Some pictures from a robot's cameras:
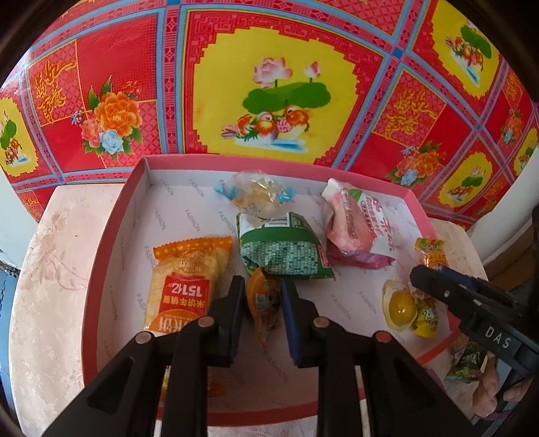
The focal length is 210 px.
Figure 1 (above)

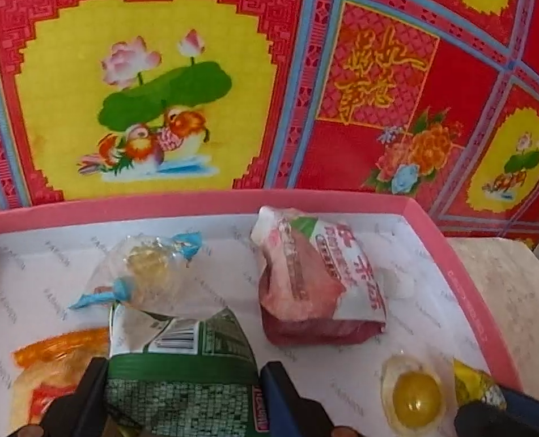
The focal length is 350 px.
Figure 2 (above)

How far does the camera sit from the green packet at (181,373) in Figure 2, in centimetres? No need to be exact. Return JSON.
{"result_cm": 9}
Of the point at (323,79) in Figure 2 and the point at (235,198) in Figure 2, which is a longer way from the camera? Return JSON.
{"result": "point at (235,198) in Figure 2"}
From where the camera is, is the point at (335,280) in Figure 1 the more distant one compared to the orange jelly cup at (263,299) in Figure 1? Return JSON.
{"result": true}
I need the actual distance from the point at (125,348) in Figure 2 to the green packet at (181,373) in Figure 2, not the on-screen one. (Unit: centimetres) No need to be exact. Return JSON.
{"result_cm": 2}
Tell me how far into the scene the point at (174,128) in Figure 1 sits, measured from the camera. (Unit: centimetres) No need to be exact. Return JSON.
{"result_cm": 13}
